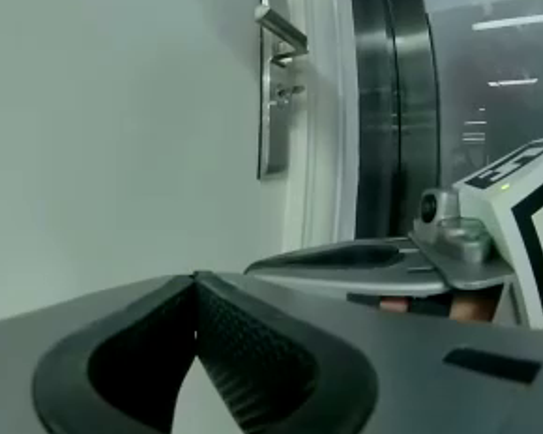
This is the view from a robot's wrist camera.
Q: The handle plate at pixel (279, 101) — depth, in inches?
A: 16.7
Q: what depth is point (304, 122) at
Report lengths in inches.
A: 18.4
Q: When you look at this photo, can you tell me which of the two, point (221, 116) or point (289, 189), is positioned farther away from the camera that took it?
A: point (289, 189)
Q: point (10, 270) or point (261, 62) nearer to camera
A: point (10, 270)
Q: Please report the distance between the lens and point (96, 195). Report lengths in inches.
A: 8.5
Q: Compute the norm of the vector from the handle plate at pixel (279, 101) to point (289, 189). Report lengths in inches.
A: 5.9
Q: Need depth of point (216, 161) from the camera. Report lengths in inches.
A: 13.3
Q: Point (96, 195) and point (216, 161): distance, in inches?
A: 6.2
